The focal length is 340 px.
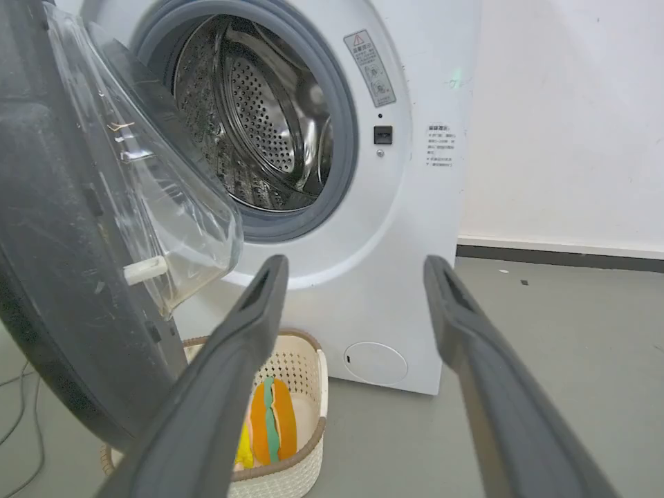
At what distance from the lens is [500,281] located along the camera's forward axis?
35.35 inches

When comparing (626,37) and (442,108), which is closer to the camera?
(442,108)

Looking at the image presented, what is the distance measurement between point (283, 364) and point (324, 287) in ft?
0.62

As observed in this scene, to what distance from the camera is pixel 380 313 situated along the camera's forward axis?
0.53 metres

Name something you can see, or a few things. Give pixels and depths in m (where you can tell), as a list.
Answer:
- cream perforated basket (301,413): 0.589 m
- white wall (600,125): 0.729 m
- door (13,208)

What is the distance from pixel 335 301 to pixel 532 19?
71.9cm

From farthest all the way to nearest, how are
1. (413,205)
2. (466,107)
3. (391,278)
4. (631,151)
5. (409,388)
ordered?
(631,151)
(409,388)
(391,278)
(413,205)
(466,107)

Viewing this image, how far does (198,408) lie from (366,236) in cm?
42.9

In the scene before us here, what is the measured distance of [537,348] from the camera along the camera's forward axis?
699 millimetres

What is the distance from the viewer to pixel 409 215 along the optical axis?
431mm

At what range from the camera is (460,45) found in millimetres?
322

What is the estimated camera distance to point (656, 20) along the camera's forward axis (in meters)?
0.61

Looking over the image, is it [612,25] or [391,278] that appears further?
[612,25]

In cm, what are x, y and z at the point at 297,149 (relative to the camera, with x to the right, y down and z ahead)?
(-8.8, -25.0, 85.7)

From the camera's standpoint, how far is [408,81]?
353 millimetres

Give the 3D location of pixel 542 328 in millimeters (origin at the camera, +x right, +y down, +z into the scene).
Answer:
(480, 183, 743)

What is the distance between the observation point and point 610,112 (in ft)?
2.33

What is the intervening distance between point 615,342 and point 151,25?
100.4 cm
